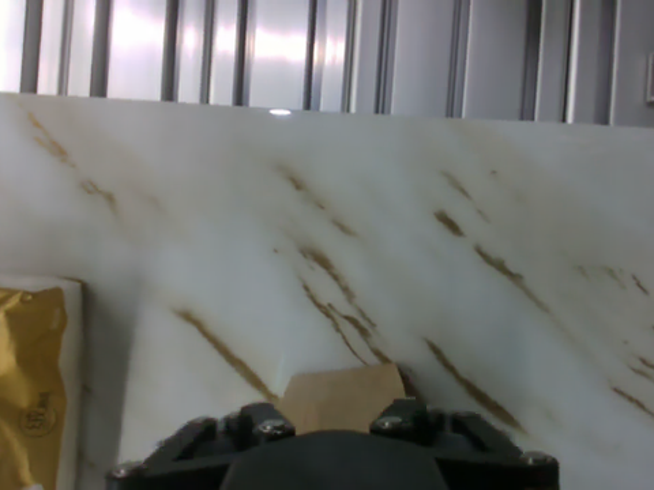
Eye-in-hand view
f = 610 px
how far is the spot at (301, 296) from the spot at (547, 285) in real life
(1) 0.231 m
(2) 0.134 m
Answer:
2
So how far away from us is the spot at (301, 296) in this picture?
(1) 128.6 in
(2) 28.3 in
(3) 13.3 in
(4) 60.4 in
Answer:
3
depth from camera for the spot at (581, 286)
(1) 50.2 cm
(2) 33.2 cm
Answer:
2
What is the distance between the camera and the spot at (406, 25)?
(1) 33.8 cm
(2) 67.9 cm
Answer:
1
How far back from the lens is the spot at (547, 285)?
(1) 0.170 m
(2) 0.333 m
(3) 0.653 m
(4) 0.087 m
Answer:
2
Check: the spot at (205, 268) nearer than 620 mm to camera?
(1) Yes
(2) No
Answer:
1
